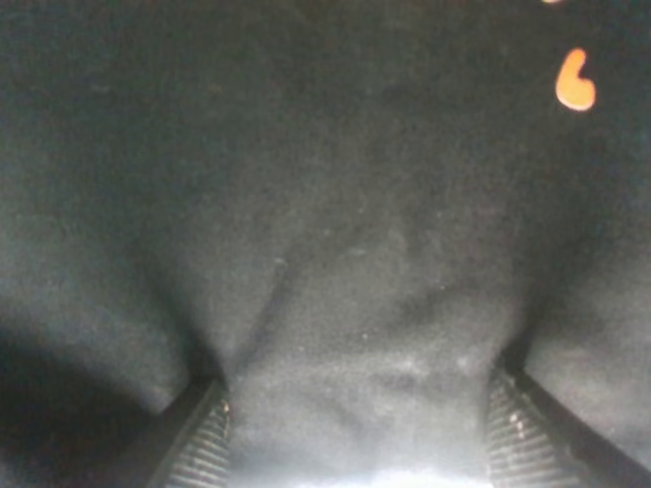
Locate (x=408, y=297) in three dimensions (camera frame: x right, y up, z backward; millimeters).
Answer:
(16, -11, -122)

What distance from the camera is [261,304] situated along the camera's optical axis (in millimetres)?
121

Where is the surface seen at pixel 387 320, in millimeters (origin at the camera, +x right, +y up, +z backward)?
(12, -16, -123)

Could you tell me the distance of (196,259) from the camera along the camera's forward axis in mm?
118

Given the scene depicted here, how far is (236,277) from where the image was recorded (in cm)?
11.9

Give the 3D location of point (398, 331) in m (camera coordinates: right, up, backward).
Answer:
(0.015, -0.018, -0.123)

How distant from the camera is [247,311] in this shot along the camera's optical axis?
12.2cm

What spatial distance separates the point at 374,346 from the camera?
4.90 inches

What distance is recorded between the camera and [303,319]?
0.401 ft

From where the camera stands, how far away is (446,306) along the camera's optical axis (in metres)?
0.122

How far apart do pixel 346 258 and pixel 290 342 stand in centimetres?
2.1

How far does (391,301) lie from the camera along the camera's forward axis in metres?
0.122

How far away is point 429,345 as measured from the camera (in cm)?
12.5
